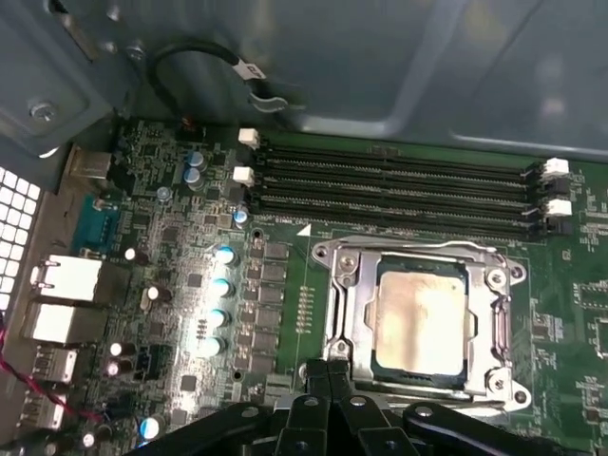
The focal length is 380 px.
For this image, determine the depth of the surface at (193, 314). A rough figure will do. Don't use digits. eighteen centimetres
Please report the distance between the lens and the surface at (268, 58). A rough figure will do. Don't use digits. fifteen centimetres
What's the distance to the surface at (471, 256) from the camera position? A rough figure will do. Don't use digits. eighteen centimetres
